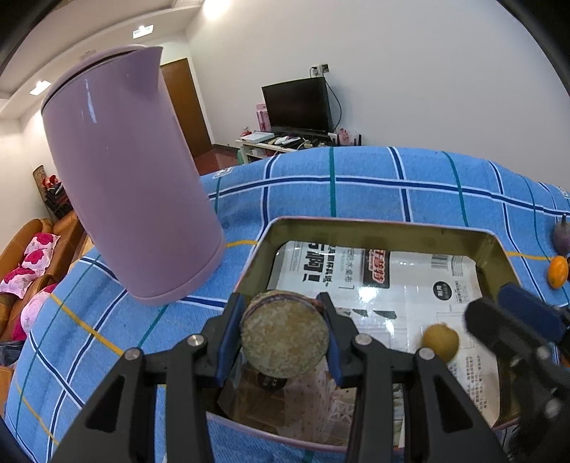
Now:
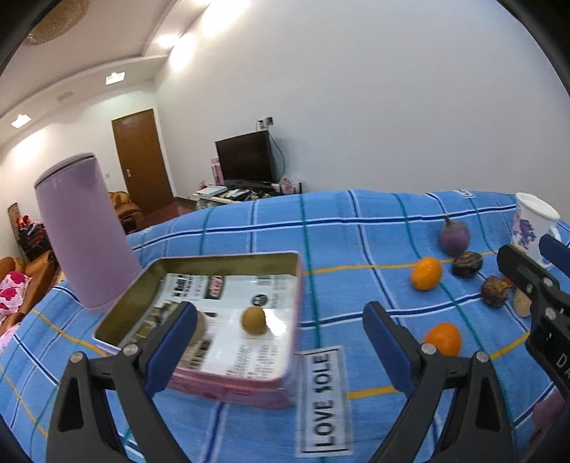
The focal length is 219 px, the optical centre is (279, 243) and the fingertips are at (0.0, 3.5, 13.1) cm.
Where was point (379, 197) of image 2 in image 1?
[513, 176]
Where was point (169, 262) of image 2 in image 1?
[295, 223]
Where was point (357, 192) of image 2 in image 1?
[496, 165]
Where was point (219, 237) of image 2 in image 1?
[360, 191]
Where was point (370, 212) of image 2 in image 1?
[510, 191]
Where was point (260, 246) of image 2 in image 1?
[418, 211]
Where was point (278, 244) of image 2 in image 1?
[438, 212]
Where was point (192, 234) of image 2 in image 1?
[313, 181]
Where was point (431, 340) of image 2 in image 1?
out of view
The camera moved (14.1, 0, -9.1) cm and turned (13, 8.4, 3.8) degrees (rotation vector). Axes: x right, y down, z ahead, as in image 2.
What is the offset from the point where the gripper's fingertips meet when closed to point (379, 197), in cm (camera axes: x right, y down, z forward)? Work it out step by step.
Match in image 1: (513, 176)
Lens distortion: too large to triangulate
Depth ≈ 31.3 cm
Right of the camera ≈ 15.8 cm
Down from the camera ≈ -7.3 cm
From the fingertips = (right, down, depth) − fingertips = (15.8, -7.3, 31.3) − (0.0, 3.5, 13.1) = (15.8, -10.8, 18.2) cm
Is that point where the fingertips would close? no
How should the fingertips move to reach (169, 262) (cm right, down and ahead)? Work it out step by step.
Match in image 1: (295, 223)
Lens distortion: too large to triangulate
Depth ≈ 27.1 cm
Right of the camera ≈ -15.1 cm
Down from the camera ≈ 2.5 cm
From the fingertips = (right, down, depth) − fingertips = (-15.1, 2.5, 27.1) − (0.0, 3.5, 13.1) = (-15.1, -1.0, 14.0) cm
Is that point where the fingertips would close? no
